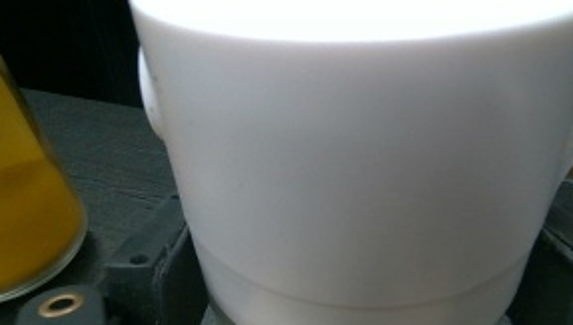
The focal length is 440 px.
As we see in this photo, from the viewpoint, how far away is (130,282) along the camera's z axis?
6.8 cm

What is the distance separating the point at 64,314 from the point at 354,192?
0.05 meters

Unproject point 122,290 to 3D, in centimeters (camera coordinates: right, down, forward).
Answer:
(-2.6, 2.0, 6.8)

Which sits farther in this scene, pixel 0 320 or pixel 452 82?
pixel 0 320

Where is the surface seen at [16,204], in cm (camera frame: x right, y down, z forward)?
(-12.1, 1.9, 20.0)

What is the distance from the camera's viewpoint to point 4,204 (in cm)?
19.6

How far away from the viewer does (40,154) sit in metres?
0.21

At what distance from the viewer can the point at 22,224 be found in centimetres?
20.3

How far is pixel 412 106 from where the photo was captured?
4.2 centimetres

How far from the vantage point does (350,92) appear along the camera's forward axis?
41 millimetres

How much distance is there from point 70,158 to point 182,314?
0.29 meters

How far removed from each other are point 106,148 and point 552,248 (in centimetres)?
32.5

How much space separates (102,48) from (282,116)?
1590 millimetres

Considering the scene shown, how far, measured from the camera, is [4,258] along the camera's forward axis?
19.9 centimetres

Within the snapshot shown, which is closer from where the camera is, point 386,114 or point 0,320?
point 386,114

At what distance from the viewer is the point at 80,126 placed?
371 mm

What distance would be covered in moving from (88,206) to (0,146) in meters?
0.09

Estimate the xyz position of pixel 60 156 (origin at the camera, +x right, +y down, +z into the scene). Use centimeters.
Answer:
(-16.8, -0.4, 33.3)

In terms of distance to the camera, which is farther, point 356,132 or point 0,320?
point 0,320

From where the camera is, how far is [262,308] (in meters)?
0.06

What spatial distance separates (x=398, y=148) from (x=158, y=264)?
1.75 inches
